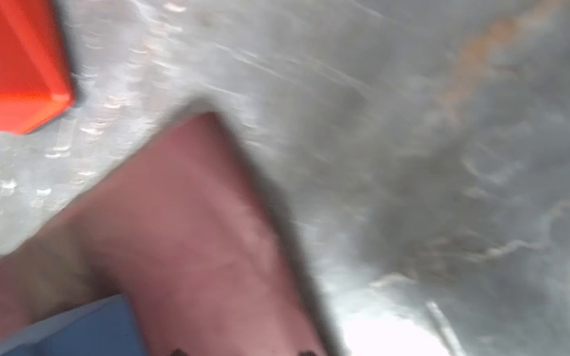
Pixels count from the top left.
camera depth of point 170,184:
15.0 cm
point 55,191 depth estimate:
19.6 cm
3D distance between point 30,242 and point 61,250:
3.8 cm
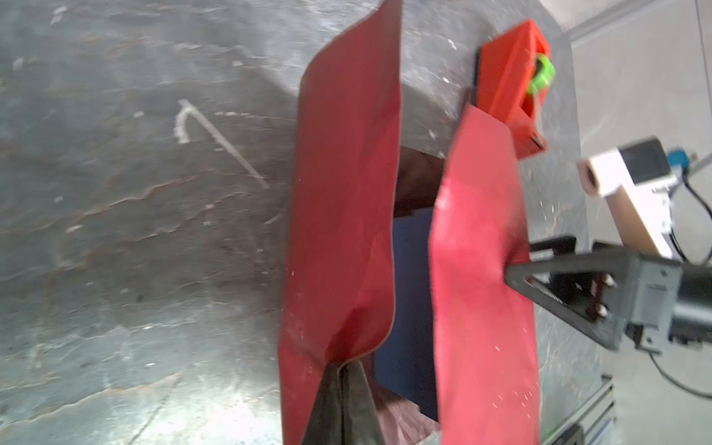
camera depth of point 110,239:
14.2 cm
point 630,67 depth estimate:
62.4 cm
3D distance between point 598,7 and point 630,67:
14.1 cm
